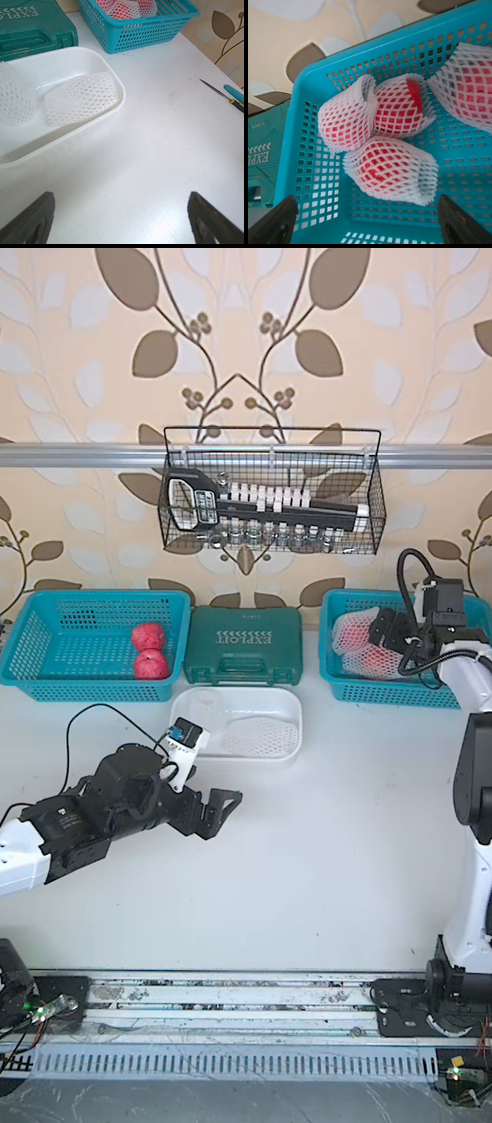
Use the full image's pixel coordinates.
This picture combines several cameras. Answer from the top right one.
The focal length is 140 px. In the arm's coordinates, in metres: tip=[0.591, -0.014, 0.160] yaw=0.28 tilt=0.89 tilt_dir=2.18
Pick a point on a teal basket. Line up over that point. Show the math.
Teal basket: at (355, 55)
Going straight down, the gripper lands at: (388, 195)
Offset right in the image: about -0.027 m
Offset up in the image: about 0.160 m
Image right, in the arm's axes = (cos(yaw), sin(yaw)) = (cos(0.28), sin(0.28)) = (0.961, 0.276)
Image up, in the arm's axes = (-sin(yaw), cos(yaw)) = (-0.276, 0.961)
Move = offset right * image right + offset up * image up = -0.027 * (0.961, 0.276) + 0.160 * (-0.276, 0.961) = (-0.070, 0.146) m
Goal = tip + move = (0.591, -0.014) + (-0.070, 0.146) = (0.521, 0.132) m
Distance to move = sqrt((-0.070)^2 + 0.146^2) = 0.162 m
Lined up already (within 0.02 m)? 0.162 >= 0.02, so no
